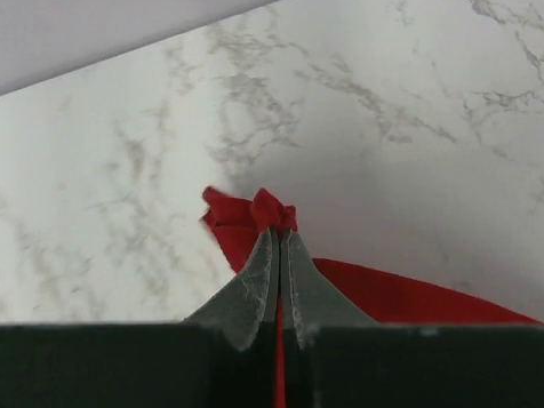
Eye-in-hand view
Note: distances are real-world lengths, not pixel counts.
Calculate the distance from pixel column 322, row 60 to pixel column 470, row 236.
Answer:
Around 15 centimetres, point to point.
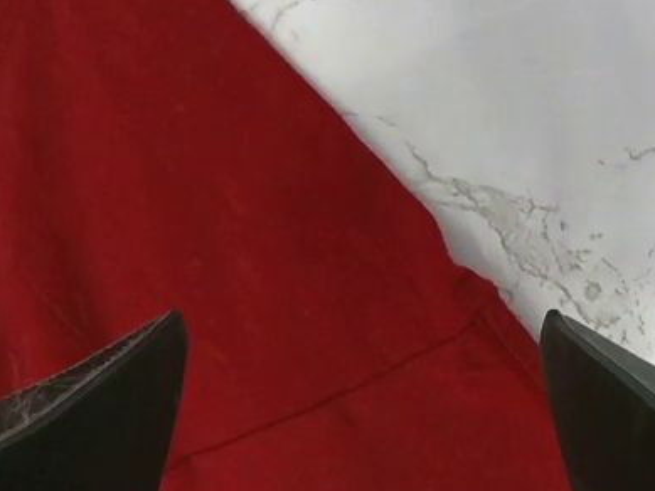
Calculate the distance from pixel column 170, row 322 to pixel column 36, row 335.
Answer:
Around 9 centimetres, point to point.
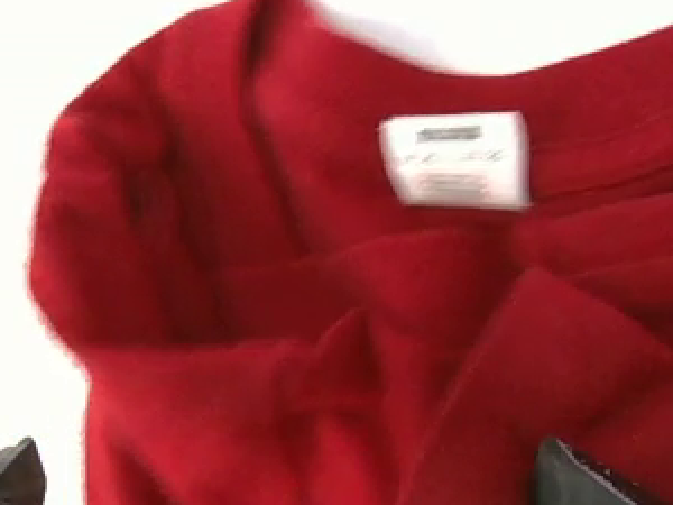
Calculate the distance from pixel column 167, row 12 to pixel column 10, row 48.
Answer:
Around 7 centimetres, point to point.
